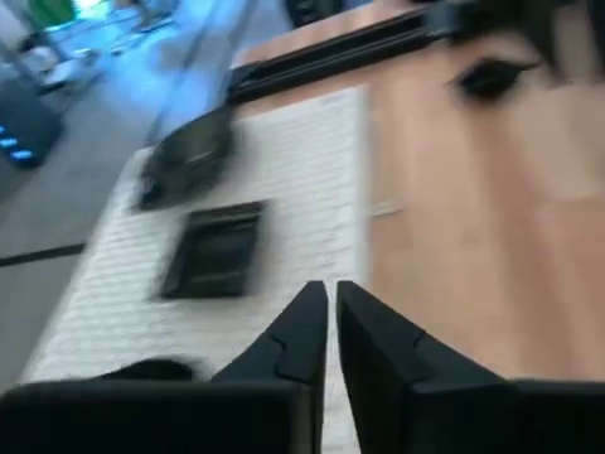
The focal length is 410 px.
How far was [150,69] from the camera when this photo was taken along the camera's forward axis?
11.090 feet

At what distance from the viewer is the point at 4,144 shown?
2.903 m

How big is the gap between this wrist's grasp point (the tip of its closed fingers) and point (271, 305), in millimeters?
110

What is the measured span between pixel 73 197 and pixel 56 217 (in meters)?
0.161

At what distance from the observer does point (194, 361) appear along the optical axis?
0.210m

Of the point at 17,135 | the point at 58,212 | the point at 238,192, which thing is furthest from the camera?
the point at 17,135

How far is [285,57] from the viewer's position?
0.653m

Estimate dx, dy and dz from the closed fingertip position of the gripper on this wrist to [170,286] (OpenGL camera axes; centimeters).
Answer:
(-8.4, -1.4, -12.2)

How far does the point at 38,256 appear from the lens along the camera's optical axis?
7.316 feet

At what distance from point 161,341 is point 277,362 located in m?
0.186

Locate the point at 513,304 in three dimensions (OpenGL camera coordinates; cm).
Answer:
(15.6, -5.7, -30.3)

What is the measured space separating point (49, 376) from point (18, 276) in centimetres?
239.7

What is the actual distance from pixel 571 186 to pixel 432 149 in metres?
0.133

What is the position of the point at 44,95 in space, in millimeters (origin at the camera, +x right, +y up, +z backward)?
(-2296, 1173, -3572)

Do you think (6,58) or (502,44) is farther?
(6,58)

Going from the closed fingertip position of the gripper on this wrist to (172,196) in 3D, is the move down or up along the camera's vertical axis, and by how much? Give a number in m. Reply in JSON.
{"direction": "up", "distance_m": 0.042}

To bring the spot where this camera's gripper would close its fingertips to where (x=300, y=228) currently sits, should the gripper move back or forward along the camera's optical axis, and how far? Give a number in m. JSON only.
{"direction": "forward", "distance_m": 0.131}

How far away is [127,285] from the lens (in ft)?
0.879

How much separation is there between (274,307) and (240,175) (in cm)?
11.7

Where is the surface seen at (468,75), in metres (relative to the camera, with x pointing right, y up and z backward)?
(0.188, 0.172, -0.466)

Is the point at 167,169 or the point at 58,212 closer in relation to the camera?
the point at 167,169

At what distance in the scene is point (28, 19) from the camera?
157.19 inches

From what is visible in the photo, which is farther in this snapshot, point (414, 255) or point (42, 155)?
point (42, 155)

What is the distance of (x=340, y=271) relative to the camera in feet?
0.690

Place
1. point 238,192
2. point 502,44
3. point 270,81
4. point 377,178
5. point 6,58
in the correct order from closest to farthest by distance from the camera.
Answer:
point 238,192
point 377,178
point 502,44
point 270,81
point 6,58

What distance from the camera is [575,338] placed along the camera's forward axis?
27.3 cm

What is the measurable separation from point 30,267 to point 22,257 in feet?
0.563
